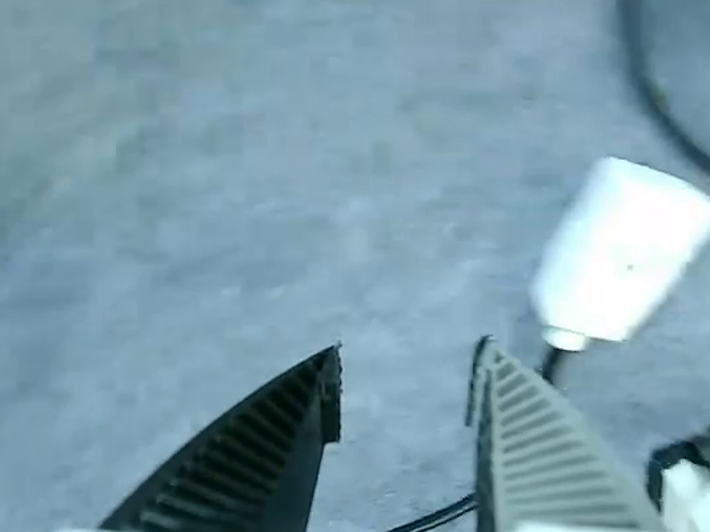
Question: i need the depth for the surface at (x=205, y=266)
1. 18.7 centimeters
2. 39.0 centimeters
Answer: 1. 18.7 centimeters

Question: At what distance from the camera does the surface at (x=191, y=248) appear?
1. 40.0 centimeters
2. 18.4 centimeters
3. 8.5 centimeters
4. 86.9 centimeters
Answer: 2. 18.4 centimeters

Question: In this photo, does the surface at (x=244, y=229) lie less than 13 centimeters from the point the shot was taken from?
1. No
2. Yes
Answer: 1. No

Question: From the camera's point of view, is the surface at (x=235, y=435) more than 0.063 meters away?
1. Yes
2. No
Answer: 1. Yes

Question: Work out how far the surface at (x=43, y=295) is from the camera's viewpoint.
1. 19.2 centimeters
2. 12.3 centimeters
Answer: 1. 19.2 centimeters

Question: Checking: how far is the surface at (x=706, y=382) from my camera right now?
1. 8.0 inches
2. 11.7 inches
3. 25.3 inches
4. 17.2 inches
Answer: 1. 8.0 inches

